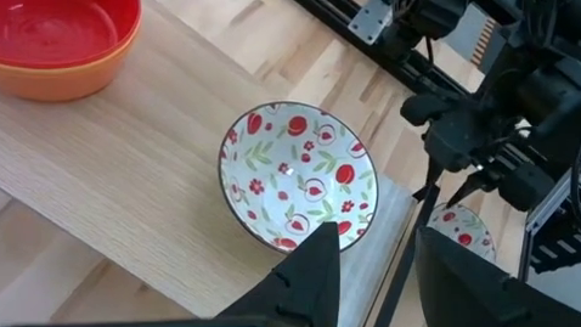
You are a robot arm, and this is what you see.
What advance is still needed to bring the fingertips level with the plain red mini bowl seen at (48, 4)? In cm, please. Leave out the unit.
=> 21.8
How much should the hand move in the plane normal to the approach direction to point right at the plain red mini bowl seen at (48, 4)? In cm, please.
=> 23.4 to the left, 7.6 up
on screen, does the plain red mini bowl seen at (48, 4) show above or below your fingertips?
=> above
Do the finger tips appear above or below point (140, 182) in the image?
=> below
